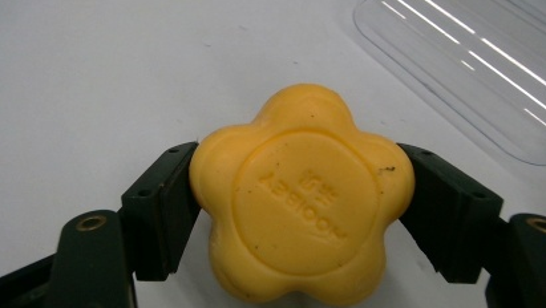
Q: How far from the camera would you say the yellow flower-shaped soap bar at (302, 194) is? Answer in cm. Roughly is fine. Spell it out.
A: seven centimetres
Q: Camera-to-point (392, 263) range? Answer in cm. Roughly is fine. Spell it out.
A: eleven centimetres
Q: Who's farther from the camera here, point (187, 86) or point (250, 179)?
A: point (187, 86)
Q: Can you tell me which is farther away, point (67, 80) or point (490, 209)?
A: point (67, 80)
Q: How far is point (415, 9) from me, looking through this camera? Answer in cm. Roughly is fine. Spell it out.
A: seventeen centimetres
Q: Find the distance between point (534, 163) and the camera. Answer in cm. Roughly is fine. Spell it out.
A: thirteen centimetres
